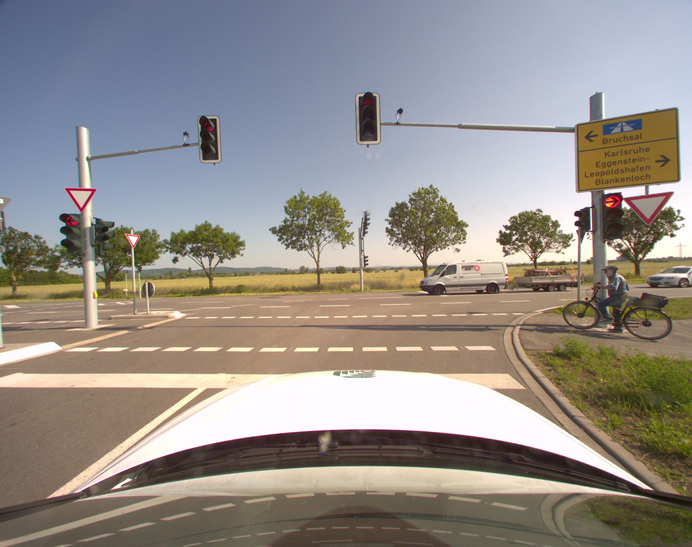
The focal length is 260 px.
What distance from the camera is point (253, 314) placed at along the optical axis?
10.2 m

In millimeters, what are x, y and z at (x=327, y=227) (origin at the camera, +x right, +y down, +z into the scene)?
(-2945, -5618, 33466)

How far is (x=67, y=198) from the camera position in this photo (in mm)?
7655

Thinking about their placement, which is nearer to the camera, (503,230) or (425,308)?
(425,308)

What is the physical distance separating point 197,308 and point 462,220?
30.1 meters

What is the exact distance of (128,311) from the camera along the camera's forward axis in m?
12.6

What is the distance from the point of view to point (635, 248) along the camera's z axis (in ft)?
113

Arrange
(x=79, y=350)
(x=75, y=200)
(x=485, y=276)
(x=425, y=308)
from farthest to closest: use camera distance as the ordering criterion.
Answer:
(x=485, y=276) > (x=425, y=308) > (x=75, y=200) > (x=79, y=350)

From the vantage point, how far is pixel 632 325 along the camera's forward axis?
20.1 feet

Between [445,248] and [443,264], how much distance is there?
791 inches

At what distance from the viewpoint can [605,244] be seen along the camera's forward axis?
119 feet

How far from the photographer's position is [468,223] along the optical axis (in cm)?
3327

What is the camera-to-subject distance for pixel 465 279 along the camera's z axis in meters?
17.7

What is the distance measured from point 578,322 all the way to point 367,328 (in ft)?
17.5

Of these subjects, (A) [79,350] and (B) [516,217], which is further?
(B) [516,217]

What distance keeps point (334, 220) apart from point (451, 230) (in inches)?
609

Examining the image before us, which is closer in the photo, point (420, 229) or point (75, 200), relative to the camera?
point (75, 200)

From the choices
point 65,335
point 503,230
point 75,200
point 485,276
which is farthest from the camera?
point 503,230

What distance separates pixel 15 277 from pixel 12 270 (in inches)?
37.5

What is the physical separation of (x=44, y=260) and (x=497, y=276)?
55.3 metres

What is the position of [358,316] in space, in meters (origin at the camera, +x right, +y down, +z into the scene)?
(0.29, 1.57, 9.28)

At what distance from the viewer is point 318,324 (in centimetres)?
786

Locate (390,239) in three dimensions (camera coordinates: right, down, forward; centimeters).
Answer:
(543, -437, 3546)
